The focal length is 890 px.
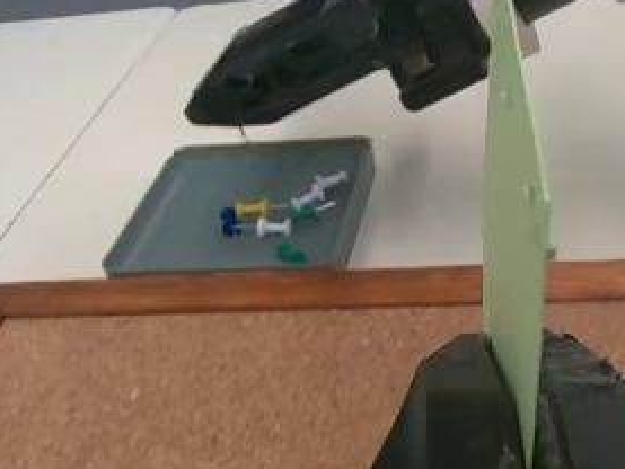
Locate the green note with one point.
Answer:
[513, 167]

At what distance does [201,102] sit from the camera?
0.32 m

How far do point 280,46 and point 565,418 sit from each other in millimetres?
234

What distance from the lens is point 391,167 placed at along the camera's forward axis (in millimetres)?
436

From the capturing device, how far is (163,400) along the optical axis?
325 mm

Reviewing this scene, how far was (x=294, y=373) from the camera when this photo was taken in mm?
322

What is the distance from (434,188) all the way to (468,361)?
335mm

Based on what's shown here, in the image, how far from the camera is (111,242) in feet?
1.44

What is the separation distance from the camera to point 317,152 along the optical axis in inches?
17.46

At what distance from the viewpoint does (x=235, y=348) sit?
0.34m

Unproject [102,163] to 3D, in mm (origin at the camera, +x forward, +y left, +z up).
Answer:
(516, 115, 39)

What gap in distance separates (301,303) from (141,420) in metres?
0.07

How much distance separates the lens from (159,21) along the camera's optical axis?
0.69m

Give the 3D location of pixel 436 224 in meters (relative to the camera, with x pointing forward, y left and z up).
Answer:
(0.389, -0.055, 0.004)

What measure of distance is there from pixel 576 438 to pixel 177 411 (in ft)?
0.87
